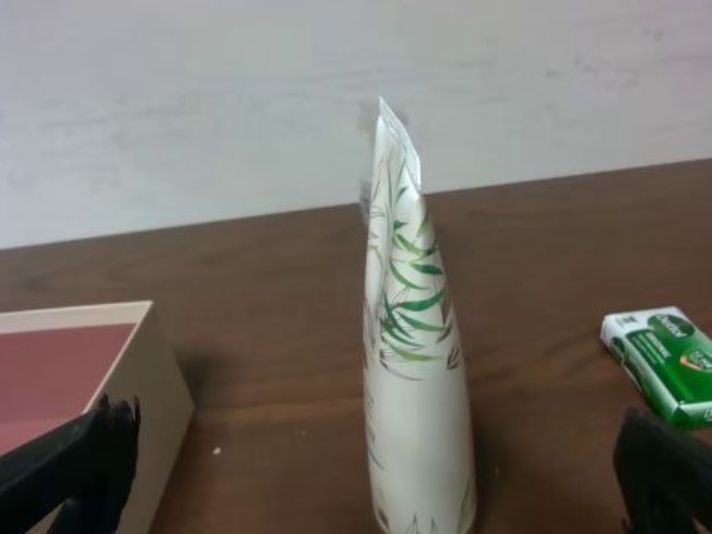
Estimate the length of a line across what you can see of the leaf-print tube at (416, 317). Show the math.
Actual span ≈ 3.3 cm
Opposite edges: (363, 321), (453, 315)
Span in pixels = √((453 − 363)² + (321 − 315)²) = 90 px
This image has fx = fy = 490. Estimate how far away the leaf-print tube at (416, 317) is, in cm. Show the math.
Distance = focal length × actual span / span in pixels = 490 × 3.3 / 90 = 18.0 cm
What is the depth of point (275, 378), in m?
0.356
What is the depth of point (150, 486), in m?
0.264
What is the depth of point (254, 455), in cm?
30.0
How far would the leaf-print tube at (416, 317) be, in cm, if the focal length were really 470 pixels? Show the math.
Distance = focal length × actual span / span in pixels = 470 × 3.3 / 90 = 17.2 cm
